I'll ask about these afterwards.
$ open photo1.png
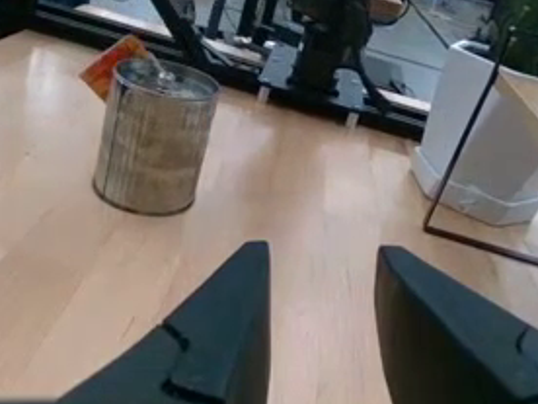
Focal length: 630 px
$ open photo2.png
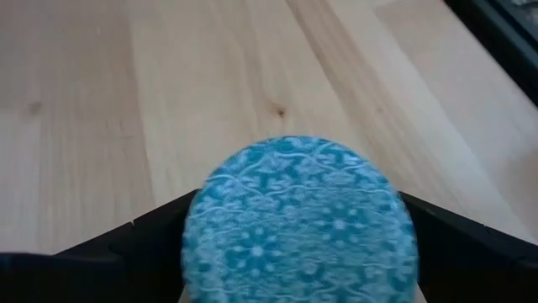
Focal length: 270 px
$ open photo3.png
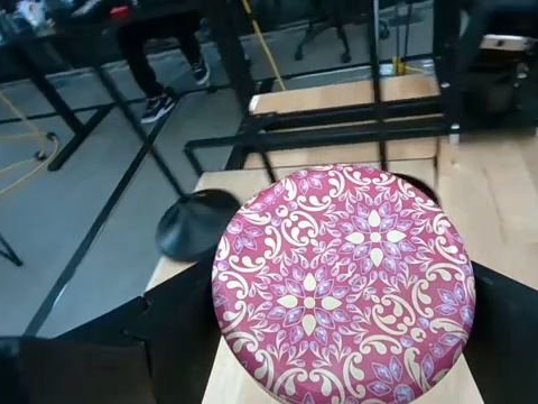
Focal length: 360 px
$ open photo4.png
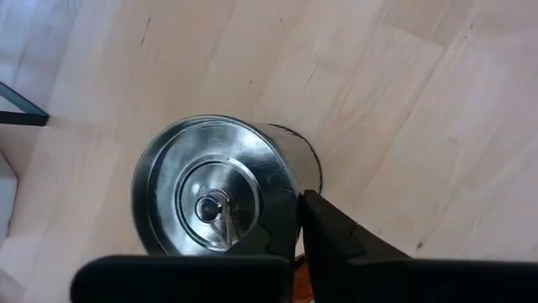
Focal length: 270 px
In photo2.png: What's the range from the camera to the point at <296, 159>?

Looks like 78 millimeters.

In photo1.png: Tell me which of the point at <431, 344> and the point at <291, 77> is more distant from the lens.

The farther one is the point at <291, 77>.

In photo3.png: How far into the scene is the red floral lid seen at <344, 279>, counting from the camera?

It's 84 millimeters away.

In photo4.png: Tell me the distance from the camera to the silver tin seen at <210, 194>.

110 millimeters or so.

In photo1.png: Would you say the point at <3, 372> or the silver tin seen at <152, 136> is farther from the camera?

The silver tin seen at <152, 136> is further away.

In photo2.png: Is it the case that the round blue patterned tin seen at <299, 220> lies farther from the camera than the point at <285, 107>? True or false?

False.

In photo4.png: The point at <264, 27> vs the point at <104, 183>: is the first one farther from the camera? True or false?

False.

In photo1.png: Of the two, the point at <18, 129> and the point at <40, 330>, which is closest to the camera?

The point at <40, 330> is nearer.

